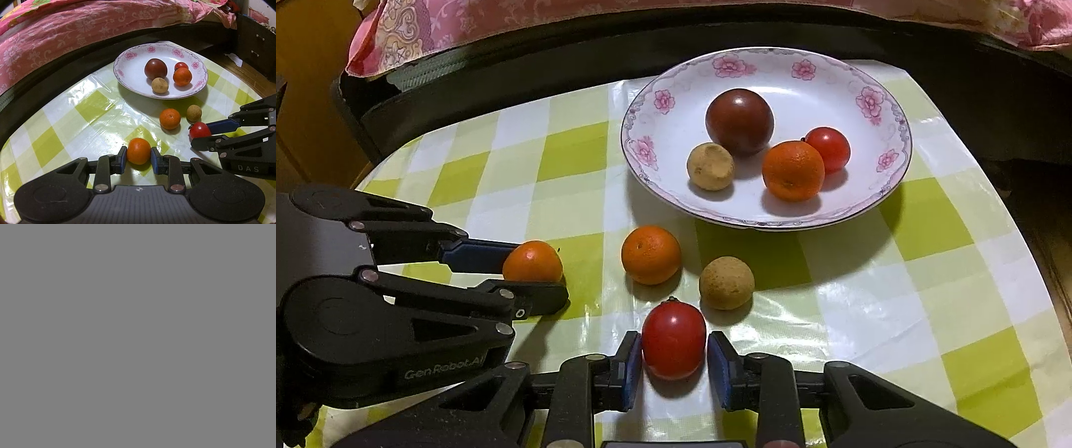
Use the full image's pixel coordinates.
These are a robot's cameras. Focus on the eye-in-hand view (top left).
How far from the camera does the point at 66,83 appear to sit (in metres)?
0.238

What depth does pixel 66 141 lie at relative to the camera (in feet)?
0.580

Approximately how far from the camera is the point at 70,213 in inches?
1.44

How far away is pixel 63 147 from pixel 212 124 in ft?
0.735

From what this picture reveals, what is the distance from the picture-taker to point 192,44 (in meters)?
0.469

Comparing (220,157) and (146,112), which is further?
(146,112)

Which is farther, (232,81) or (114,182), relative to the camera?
(232,81)

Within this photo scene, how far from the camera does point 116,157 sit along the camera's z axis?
0.379ft

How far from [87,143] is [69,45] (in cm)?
19.6

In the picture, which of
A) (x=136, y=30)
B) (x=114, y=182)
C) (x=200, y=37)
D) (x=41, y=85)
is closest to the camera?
(x=114, y=182)

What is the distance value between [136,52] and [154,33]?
110 mm

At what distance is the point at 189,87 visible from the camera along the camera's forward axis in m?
0.221

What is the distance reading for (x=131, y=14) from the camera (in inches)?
9.31

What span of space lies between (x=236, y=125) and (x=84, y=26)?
0.314 m

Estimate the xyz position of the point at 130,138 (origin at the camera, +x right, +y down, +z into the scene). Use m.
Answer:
(-0.012, 0.028, 0.181)

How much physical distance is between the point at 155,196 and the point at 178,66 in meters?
0.233

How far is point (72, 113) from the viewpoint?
0.677 feet

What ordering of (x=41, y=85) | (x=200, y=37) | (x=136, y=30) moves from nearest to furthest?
(x=41, y=85), (x=136, y=30), (x=200, y=37)

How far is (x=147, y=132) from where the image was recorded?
18.6cm

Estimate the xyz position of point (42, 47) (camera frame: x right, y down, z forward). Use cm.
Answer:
(-18.1, -13.5, 16.0)

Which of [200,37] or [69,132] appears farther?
[200,37]

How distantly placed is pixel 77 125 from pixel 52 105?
0.272 feet

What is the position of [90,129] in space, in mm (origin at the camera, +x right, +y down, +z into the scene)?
(-75, 16, 190)
